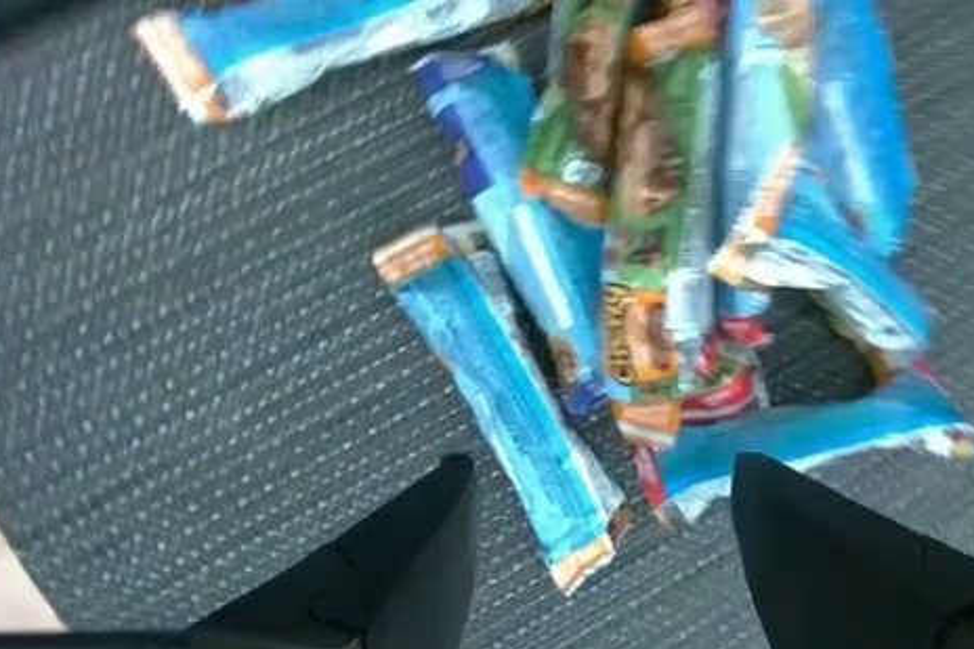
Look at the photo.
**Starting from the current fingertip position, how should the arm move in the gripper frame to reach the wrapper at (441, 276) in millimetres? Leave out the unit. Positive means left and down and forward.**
+49, -6, +130

